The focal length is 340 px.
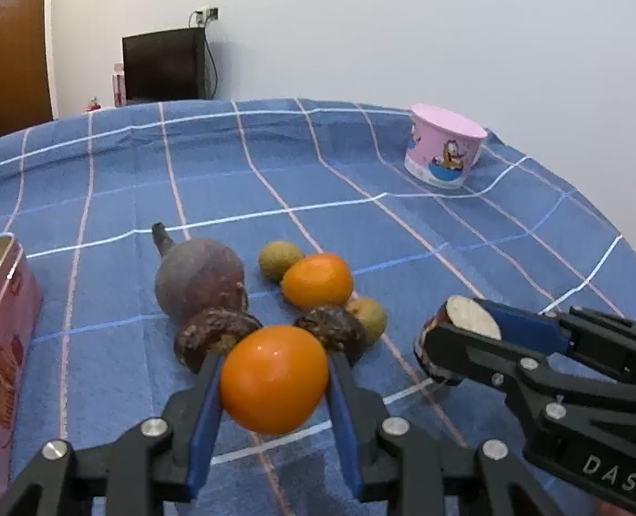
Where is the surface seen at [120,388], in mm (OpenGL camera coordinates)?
(-94, -63, -134)

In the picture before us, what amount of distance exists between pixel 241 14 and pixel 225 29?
0.135 metres

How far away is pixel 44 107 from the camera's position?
2792mm

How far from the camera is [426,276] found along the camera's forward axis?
241 mm

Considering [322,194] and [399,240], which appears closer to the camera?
[399,240]

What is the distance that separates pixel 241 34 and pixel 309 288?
5.071 feet

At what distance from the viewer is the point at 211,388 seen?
93 millimetres

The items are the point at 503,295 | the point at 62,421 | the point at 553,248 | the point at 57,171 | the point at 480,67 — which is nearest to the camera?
the point at 62,421

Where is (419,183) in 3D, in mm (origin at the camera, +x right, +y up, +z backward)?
(126, 91, -398)

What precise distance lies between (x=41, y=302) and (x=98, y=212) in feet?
0.383

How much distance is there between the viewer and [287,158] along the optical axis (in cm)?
38.9

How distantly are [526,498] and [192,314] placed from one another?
150mm

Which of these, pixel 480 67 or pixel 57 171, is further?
pixel 480 67

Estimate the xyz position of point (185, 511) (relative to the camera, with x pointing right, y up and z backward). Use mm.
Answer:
(-48, -98, -95)

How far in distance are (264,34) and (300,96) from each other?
0.343 m

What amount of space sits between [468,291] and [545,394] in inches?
5.97

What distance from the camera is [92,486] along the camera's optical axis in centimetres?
5.2

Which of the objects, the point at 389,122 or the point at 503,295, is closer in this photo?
the point at 503,295

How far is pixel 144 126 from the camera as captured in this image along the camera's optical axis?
330 mm

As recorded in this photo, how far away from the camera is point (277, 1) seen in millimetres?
1099

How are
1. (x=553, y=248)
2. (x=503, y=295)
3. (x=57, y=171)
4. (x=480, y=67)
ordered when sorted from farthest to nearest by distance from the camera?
1. (x=480, y=67)
2. (x=553, y=248)
3. (x=57, y=171)
4. (x=503, y=295)

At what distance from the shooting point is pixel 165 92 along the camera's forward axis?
1.517 meters

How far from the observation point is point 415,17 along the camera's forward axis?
0.857m
